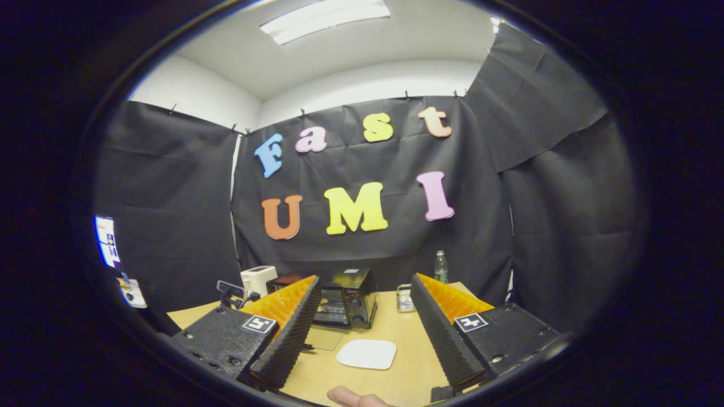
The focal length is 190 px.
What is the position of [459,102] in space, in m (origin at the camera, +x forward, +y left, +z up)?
(1.033, -0.732, 0.902)

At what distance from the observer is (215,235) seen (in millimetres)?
915

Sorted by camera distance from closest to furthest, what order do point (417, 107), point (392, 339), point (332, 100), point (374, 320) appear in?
point (392, 339) < point (374, 320) < point (417, 107) < point (332, 100)

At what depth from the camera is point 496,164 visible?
88.8 centimetres

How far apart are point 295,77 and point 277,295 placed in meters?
2.881

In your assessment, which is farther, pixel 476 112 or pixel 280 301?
pixel 476 112

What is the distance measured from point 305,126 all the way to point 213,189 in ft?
2.841

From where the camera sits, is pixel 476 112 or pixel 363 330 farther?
pixel 476 112

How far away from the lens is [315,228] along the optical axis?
1.035 m

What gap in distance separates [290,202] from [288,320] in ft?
3.589

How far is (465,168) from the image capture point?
0.968m

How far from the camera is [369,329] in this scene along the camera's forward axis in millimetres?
463

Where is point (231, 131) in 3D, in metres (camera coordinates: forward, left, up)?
(1.140, 1.133, 0.739)

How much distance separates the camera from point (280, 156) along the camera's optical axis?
1198 mm

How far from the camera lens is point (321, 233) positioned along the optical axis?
1.028 metres

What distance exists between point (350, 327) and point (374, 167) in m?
0.940

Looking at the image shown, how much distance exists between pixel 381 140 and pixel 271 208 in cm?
87.6

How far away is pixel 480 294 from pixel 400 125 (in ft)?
4.348

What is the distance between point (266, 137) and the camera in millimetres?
1264

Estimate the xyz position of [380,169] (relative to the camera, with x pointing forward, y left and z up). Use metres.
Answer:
(1.067, -0.107, 0.254)

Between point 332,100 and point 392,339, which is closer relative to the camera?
point 392,339

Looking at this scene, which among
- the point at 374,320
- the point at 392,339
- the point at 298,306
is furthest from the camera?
the point at 374,320

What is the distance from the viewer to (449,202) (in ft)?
3.086
